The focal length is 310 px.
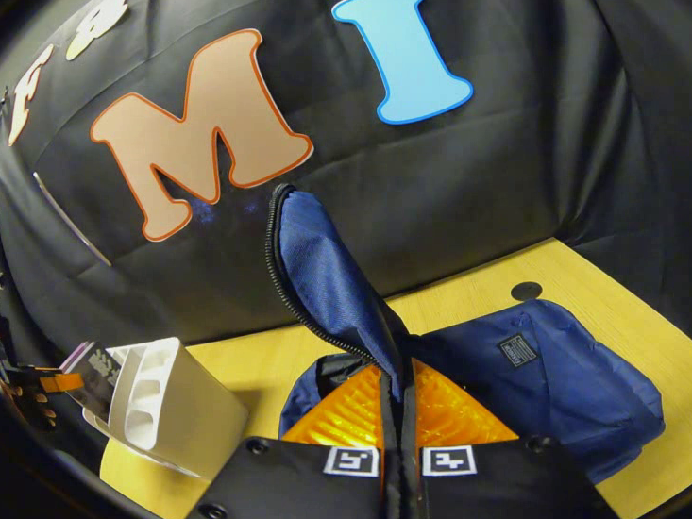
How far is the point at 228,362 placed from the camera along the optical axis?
0.607m

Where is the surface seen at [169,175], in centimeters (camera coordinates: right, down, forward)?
(-28.4, -13.9, 39.9)

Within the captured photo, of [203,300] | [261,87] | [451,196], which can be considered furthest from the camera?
[203,300]

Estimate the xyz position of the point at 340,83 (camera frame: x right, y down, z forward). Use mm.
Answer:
(-19, -271, 351)

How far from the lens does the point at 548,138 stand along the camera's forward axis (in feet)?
1.231

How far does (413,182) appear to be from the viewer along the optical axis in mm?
424

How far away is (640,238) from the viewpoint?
1.357 ft

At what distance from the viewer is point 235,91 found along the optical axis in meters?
0.345

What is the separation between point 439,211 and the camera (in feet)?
1.470

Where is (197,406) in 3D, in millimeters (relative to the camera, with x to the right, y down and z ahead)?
(-231, 246, 361)

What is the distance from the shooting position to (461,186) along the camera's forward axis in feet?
1.394

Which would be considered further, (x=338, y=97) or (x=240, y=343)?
(x=240, y=343)

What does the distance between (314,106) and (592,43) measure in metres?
0.517

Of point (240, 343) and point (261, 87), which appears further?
point (240, 343)

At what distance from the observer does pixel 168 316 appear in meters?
0.595

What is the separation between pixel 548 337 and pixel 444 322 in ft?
0.559

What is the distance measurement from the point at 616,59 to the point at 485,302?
588 mm

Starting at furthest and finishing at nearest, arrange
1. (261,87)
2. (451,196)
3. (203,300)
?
(203,300)
(451,196)
(261,87)

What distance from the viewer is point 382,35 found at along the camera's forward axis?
31.0cm

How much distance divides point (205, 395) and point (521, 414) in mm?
430

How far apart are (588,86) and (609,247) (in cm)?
37.8

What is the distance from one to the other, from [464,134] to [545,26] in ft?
0.956
